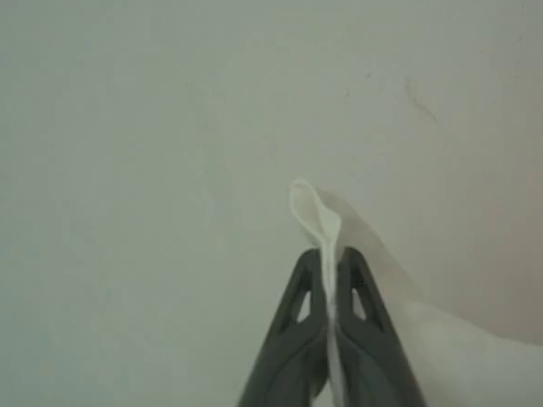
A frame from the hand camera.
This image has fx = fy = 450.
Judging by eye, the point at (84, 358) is 388 mm from the camera.
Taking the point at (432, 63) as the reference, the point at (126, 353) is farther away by 142 mm.
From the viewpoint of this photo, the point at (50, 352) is 394 mm away.
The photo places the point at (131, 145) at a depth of 299 mm.
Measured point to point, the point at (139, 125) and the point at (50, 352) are 219 mm apart.
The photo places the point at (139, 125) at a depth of 292 mm.
